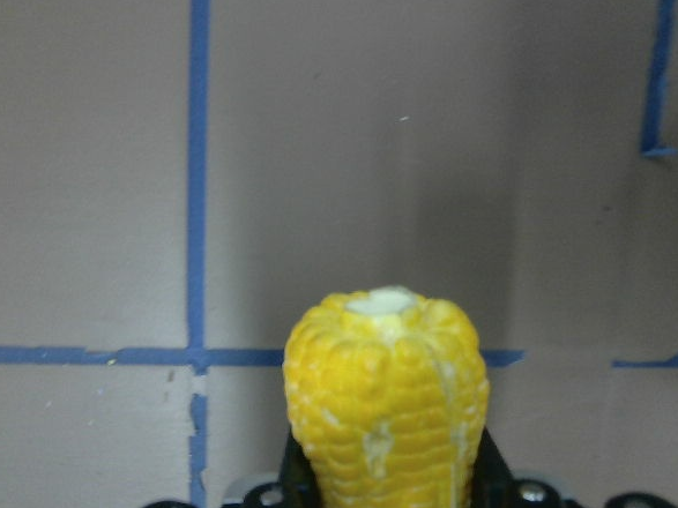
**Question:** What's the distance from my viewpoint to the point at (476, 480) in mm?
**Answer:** ~128 mm.

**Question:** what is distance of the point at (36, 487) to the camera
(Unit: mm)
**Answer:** ~322 mm.

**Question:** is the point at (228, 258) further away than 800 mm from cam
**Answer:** No.

